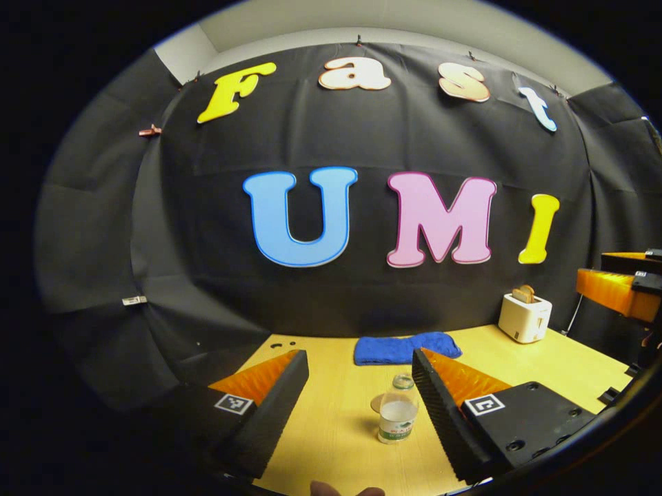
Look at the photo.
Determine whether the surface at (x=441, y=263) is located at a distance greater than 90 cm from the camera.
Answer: No
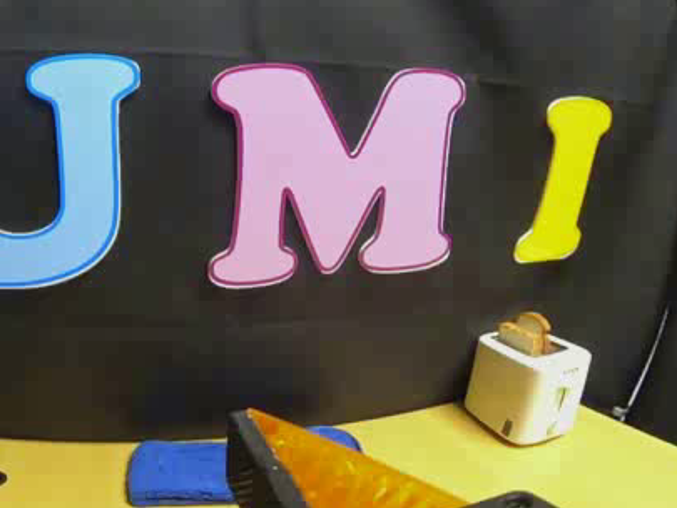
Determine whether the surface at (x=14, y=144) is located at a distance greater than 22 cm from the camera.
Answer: Yes
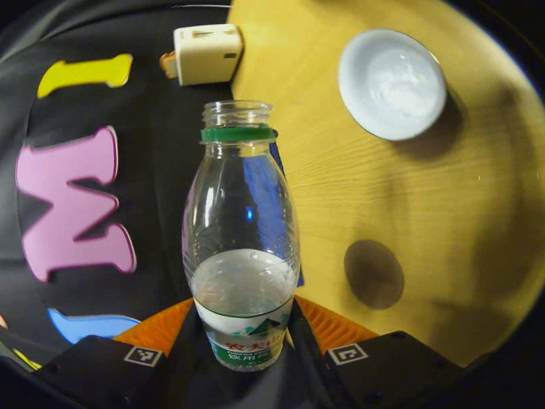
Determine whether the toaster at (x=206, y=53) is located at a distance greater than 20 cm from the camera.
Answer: Yes
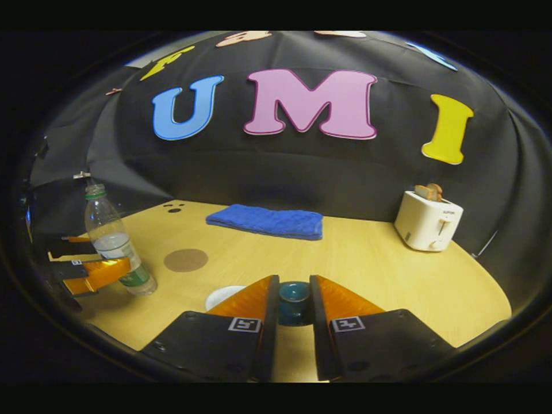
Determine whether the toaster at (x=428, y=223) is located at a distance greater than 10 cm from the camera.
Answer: Yes
